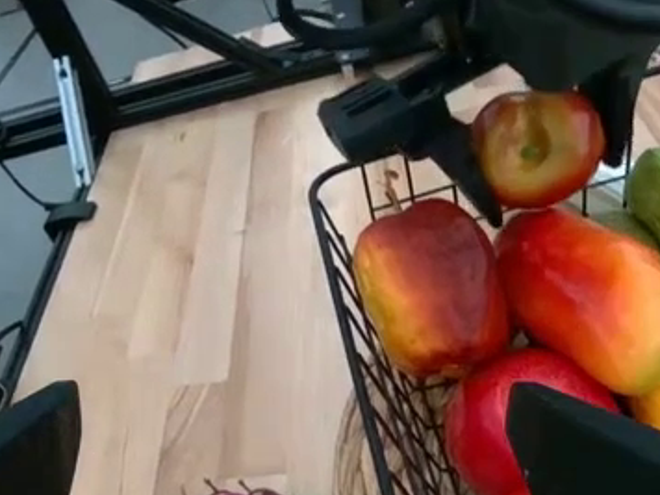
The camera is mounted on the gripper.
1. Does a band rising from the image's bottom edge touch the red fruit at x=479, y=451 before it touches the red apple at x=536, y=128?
yes
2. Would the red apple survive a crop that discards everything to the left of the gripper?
yes
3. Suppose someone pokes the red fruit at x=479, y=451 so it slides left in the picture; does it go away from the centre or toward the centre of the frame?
toward the centre
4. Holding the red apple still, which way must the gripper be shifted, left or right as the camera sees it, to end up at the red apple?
right
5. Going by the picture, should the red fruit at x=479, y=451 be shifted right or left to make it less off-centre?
left
